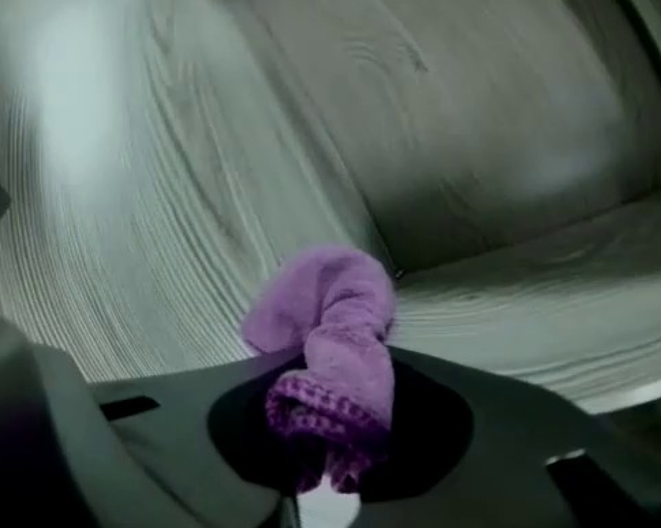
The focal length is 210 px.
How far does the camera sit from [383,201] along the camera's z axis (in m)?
0.187

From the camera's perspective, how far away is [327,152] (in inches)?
7.30

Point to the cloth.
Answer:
(325, 330)

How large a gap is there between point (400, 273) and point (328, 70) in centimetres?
22.2

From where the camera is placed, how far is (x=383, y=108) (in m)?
0.141

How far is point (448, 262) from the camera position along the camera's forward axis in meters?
0.178

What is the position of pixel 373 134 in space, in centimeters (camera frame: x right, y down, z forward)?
(3.7, -11.6, 15.9)

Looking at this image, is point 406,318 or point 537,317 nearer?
point 537,317

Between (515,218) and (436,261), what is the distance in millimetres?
82

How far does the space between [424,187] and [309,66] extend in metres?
0.172

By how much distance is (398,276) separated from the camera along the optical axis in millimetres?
211

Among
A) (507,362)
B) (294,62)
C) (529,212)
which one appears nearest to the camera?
(507,362)

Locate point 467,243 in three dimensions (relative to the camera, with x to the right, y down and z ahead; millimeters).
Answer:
(120, -15, 157)

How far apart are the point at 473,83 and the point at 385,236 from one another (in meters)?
0.157

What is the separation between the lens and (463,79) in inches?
3.73

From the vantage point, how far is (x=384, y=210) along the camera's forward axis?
192 mm

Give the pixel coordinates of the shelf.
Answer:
[175, 161]

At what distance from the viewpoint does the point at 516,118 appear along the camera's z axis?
87 millimetres

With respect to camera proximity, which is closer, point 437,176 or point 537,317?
point 537,317
